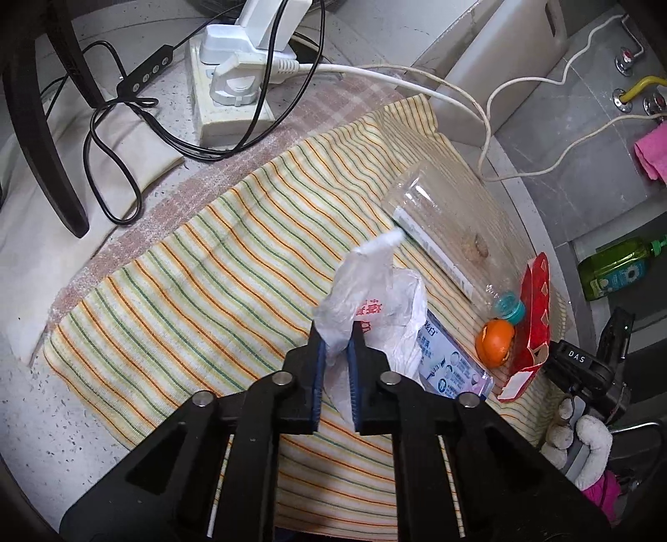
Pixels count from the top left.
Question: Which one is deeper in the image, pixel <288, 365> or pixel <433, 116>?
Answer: I think pixel <433, 116>.

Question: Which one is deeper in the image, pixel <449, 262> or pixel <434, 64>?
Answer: I think pixel <434, 64>.

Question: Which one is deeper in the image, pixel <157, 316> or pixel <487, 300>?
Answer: I think pixel <487, 300>.

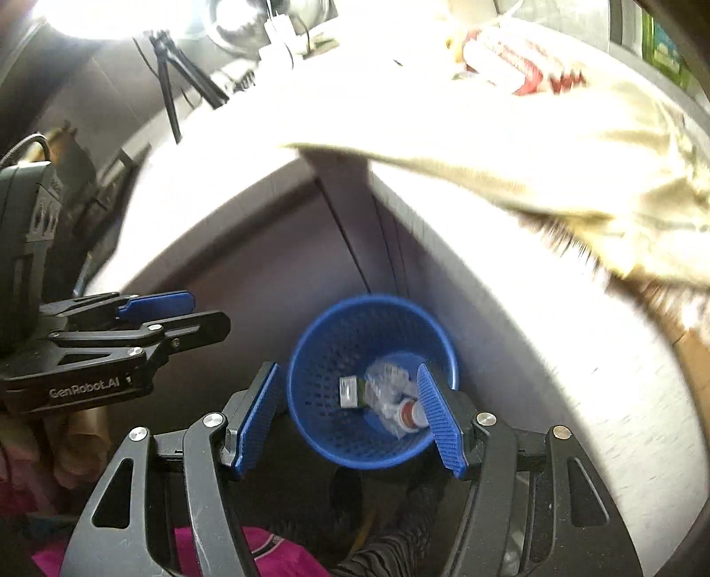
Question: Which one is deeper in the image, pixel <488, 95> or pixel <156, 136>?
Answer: I think pixel <156, 136>.

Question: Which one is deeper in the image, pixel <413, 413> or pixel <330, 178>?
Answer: I think pixel <413, 413>.

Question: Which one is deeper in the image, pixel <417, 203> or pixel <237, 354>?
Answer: I think pixel <237, 354>.

